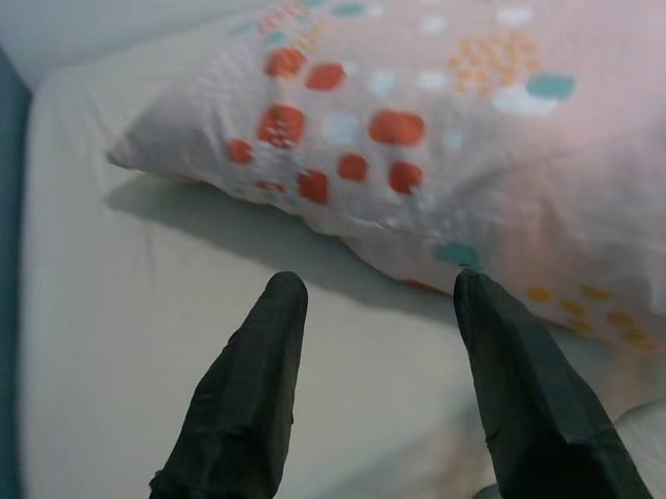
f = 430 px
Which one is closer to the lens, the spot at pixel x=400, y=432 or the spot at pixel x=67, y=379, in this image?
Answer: The spot at pixel x=400, y=432.
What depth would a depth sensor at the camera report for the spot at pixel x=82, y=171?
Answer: Approx. 523 millimeters.
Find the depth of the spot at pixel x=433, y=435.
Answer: Approx. 271 millimeters.
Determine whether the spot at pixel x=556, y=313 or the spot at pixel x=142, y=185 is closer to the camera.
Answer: The spot at pixel x=556, y=313.
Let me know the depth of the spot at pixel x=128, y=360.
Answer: Approx. 332 millimeters.
